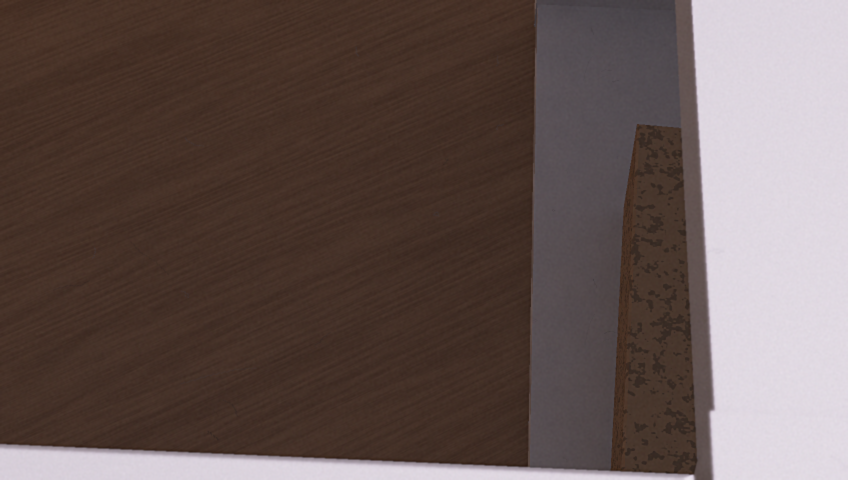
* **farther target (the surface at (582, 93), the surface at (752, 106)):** the surface at (582, 93)
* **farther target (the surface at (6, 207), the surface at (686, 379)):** the surface at (6, 207)
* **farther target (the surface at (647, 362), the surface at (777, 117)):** the surface at (647, 362)
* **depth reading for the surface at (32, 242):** 0.584m
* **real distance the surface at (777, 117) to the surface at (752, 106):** 0.003m
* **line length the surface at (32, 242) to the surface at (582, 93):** 0.188m
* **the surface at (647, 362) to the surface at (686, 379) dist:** 0.012m
